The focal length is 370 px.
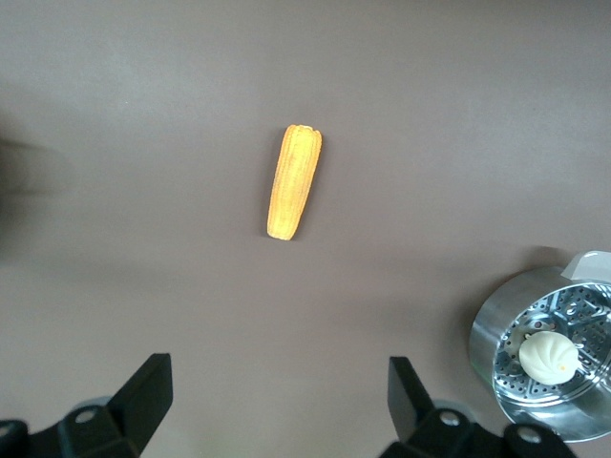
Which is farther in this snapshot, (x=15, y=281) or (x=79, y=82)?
(x=15, y=281)

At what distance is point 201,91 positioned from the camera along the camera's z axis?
19.61 inches

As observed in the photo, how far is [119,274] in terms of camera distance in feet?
1.807

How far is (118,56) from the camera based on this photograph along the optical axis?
48.8 centimetres

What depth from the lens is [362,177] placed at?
0.524m

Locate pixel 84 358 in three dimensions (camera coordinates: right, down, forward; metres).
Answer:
(-0.354, 0.203, 0.580)

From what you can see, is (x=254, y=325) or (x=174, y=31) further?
(x=254, y=325)

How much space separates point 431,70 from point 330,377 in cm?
47.9

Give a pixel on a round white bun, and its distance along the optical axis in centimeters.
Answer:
(548, 357), 53.5 centimeters

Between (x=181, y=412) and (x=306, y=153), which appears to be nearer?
(x=306, y=153)

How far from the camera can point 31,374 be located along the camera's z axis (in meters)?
0.585

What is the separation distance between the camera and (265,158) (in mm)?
518

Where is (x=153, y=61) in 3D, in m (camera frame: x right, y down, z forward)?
(-0.207, -0.226, 0.490)

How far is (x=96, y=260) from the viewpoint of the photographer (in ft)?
1.791

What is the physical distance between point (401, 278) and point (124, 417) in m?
0.485

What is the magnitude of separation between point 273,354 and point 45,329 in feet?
1.171

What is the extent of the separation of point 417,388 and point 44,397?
2.288 feet

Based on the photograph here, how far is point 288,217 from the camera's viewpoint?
1.626 feet
